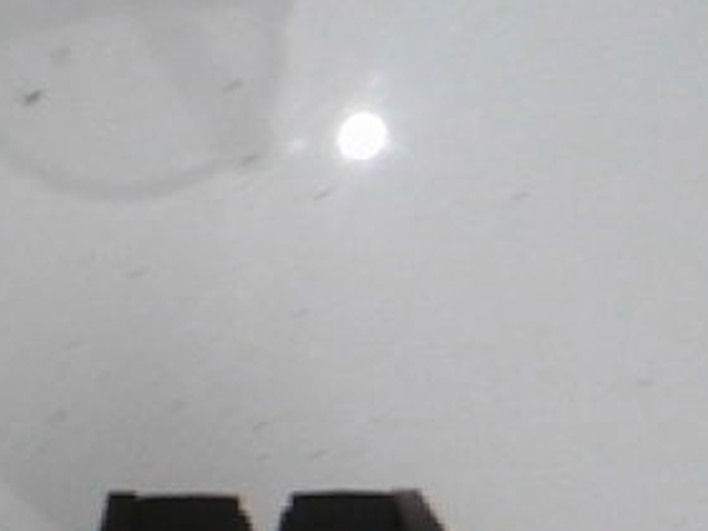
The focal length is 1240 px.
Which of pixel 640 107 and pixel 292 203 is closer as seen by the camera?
pixel 292 203

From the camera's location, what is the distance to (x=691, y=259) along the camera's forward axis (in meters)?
0.362

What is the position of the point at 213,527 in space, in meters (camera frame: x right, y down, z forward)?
(-0.012, 0.023, 0.107)

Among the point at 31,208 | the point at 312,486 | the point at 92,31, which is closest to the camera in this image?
the point at 312,486

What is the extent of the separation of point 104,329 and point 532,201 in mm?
128

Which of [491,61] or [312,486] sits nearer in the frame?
[312,486]

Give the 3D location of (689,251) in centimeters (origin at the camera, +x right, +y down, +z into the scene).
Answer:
(9.4, -0.4, 36.3)

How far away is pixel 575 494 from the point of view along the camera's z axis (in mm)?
325

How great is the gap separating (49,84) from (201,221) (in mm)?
62

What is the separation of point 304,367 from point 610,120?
12.4 centimetres

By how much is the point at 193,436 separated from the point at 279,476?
2.4cm

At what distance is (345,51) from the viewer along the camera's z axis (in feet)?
1.236

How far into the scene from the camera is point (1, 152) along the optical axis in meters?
0.344

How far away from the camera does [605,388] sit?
13.36 inches

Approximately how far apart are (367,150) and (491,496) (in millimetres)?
105

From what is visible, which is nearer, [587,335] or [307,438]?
[307,438]

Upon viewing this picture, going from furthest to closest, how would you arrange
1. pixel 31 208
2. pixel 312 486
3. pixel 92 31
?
pixel 92 31
pixel 31 208
pixel 312 486

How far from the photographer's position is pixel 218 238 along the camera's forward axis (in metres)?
0.342

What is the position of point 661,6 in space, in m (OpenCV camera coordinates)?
(0.096, -0.081, 0.402)

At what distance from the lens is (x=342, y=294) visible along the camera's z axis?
0.340 metres

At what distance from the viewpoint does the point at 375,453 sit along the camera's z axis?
0.321 meters

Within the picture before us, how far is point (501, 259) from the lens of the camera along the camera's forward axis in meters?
0.353

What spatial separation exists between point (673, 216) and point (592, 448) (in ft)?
0.254
